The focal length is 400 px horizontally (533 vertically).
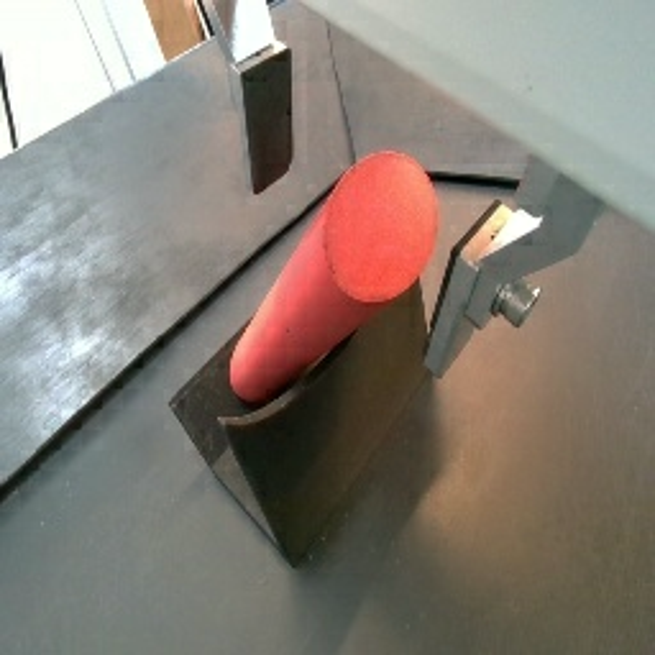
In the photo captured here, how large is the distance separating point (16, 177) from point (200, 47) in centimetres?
22.4

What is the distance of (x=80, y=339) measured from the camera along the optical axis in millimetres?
339

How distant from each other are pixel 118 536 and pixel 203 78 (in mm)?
376

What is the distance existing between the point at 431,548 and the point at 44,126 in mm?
530

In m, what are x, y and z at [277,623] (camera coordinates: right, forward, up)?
(-0.019, 0.177, -0.097)

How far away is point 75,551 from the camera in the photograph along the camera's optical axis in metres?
0.24

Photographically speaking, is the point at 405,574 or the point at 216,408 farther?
the point at 216,408

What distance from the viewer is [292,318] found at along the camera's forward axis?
154 mm

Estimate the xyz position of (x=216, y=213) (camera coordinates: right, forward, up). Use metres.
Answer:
(-0.106, 0.410, 0.090)

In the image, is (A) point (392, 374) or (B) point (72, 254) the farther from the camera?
(B) point (72, 254)

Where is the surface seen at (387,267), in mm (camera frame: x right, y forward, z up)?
(22, 129, 15)

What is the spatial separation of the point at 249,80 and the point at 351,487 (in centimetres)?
15.0

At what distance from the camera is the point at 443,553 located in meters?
0.17

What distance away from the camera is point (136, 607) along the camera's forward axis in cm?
20.4

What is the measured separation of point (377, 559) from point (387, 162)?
0.13 metres

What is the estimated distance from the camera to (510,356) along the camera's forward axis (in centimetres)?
22.7

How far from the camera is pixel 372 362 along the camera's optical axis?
20.1cm

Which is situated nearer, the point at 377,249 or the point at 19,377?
the point at 377,249

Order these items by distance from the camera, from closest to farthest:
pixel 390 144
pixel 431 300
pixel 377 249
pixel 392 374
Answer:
pixel 377 249 → pixel 392 374 → pixel 431 300 → pixel 390 144

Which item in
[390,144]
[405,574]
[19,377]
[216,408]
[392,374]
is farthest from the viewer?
[390,144]

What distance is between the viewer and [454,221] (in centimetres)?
33.7

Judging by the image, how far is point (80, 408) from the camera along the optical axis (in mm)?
324

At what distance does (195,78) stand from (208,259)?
175mm
